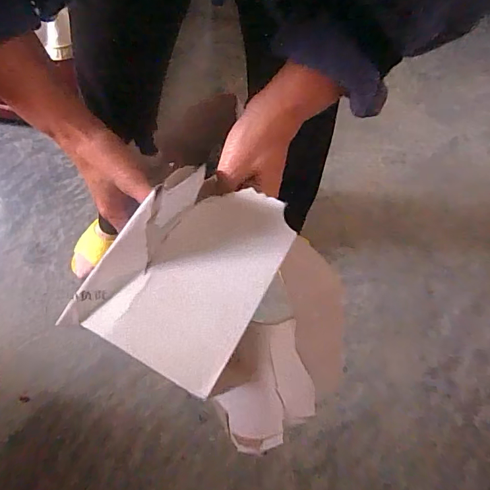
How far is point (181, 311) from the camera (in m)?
0.270
